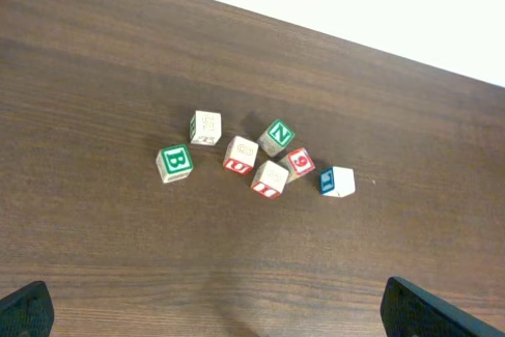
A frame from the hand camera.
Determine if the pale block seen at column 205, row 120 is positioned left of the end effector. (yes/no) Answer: Yes
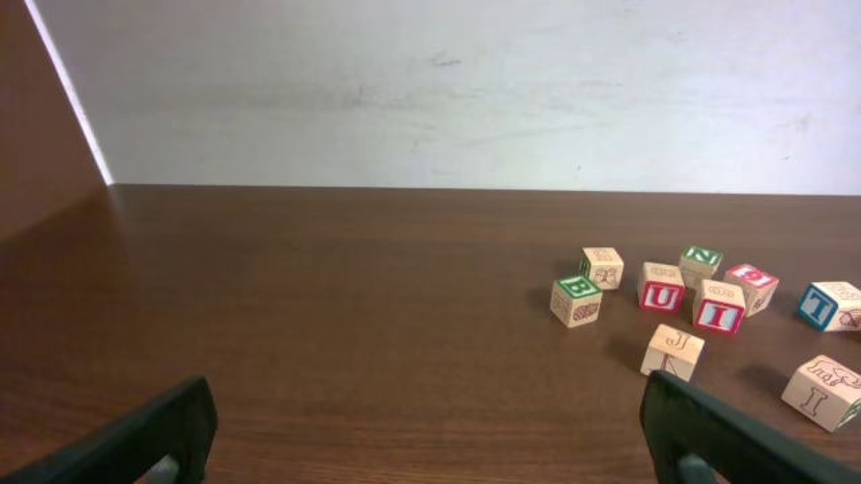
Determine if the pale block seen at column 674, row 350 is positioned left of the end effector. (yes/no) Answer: No
